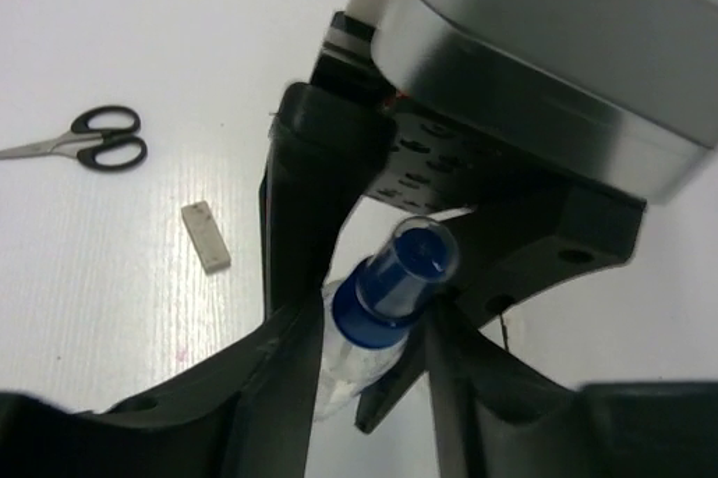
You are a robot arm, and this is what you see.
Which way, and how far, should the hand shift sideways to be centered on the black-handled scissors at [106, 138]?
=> left 22 cm
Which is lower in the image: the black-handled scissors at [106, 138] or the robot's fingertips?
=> the robot's fingertips
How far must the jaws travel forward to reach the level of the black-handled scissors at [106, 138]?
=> ~26 cm
